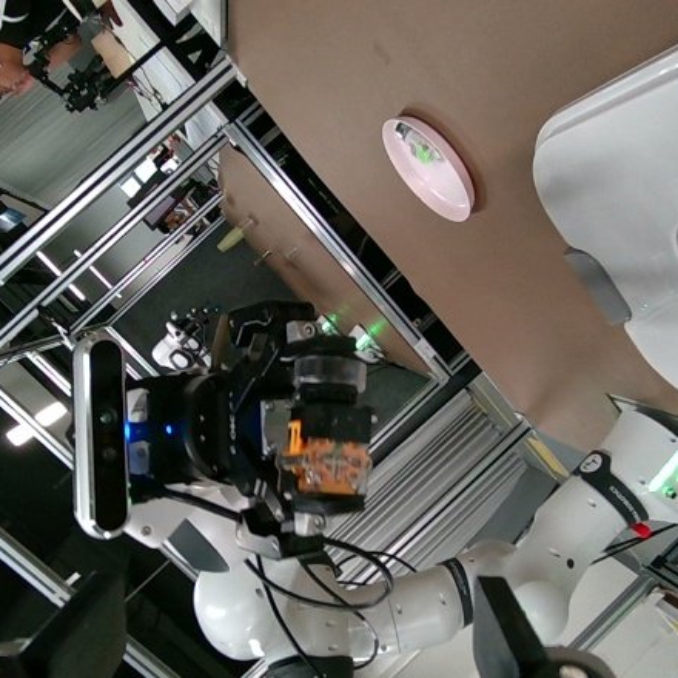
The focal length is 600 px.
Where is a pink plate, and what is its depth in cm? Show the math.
Position in the image: (427, 162)
Edge pixels: (392, 121), (469, 213)
Size in the image = sqrt((469 - 392)^2 + (213 - 121)^2) = 120 px
Actual size ≈ 17.4 cm
Distance from the camera = focal length * actual size / size in the image = 600 * 17.4 / 120 = 87.0 cm
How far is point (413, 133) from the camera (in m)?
0.828
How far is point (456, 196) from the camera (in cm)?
87.6
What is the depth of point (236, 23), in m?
1.120
